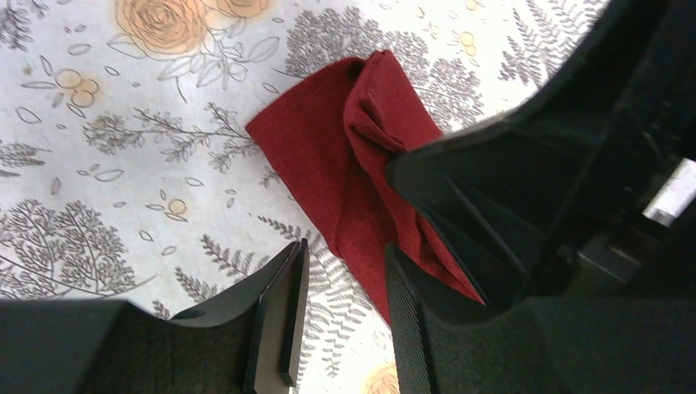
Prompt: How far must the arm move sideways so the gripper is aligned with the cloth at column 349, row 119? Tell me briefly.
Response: About 0.2cm to the right, I think.

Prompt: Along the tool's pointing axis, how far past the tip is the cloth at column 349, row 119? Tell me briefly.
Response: Roughly 3.8cm ahead of the tips.

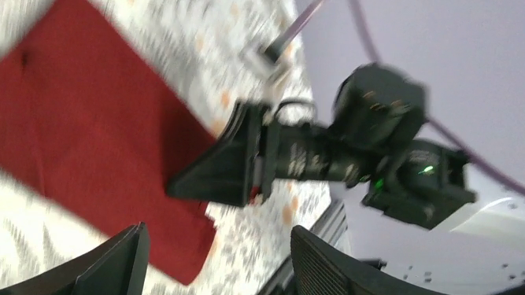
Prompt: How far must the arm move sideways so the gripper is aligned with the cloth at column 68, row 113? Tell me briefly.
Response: About 11.9cm to the left, I think.

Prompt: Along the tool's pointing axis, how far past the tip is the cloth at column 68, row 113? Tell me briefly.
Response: Roughly 13.2cm ahead of the tips.

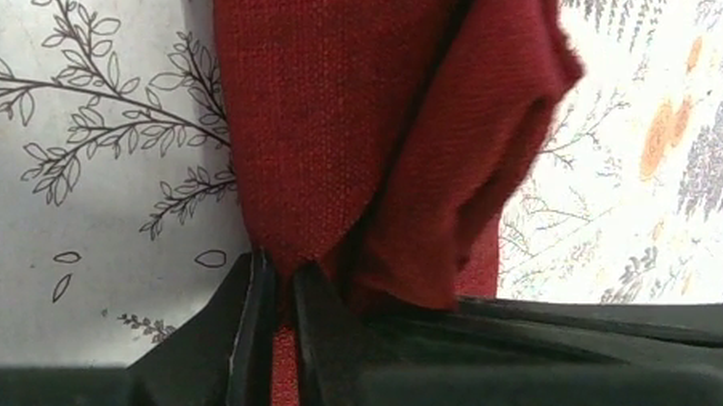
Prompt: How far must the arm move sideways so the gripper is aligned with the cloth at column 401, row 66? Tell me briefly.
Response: About 2.4cm to the right, I think.

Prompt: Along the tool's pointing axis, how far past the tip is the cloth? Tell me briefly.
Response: Roughly 1.8cm ahead of the tips.

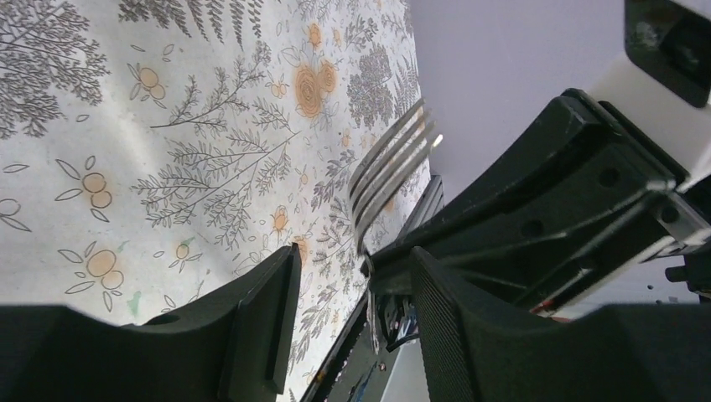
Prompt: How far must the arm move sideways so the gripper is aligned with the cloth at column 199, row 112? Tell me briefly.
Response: About 9.1cm to the left, I think.

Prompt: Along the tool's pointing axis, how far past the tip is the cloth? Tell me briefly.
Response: Roughly 9.6cm ahead of the tips.

